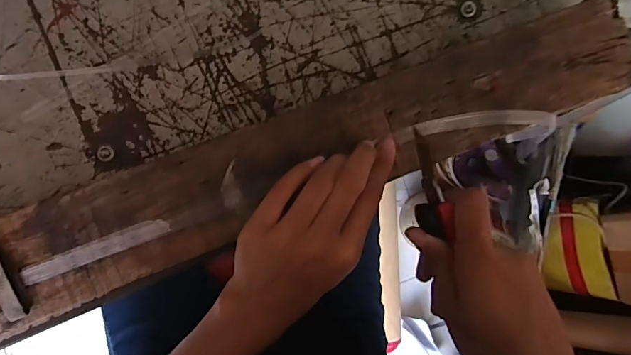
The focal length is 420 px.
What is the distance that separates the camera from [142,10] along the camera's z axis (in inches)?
11.33

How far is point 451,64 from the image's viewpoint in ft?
0.95

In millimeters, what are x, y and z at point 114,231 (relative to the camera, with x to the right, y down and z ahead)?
(-125, 33, 246)

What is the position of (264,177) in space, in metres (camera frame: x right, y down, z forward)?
(-0.033, 0.000, 0.265)

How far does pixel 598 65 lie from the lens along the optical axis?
1.027 ft

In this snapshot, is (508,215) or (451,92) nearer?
(451,92)

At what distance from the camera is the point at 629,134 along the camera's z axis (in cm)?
105.5

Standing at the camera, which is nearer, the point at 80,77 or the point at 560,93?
the point at 80,77

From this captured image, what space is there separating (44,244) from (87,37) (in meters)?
0.15

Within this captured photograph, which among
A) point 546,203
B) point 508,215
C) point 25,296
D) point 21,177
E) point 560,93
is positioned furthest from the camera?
point 508,215

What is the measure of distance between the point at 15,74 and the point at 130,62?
80mm

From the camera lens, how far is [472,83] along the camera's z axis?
29.3 centimetres

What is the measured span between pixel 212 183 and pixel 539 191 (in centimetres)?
80.7

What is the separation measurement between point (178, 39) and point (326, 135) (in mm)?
132

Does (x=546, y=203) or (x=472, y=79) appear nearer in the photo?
(x=472, y=79)

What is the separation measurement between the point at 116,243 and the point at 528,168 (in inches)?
39.96

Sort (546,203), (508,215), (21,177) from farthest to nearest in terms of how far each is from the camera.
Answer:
1. (508,215)
2. (546,203)
3. (21,177)

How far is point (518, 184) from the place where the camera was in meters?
1.06

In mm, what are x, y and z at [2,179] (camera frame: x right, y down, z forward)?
(-221, 1, 271)

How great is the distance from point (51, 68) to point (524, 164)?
3.472ft

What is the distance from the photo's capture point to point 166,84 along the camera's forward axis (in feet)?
0.96

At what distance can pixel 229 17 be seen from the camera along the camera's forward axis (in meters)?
0.30

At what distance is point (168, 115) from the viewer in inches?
11.62
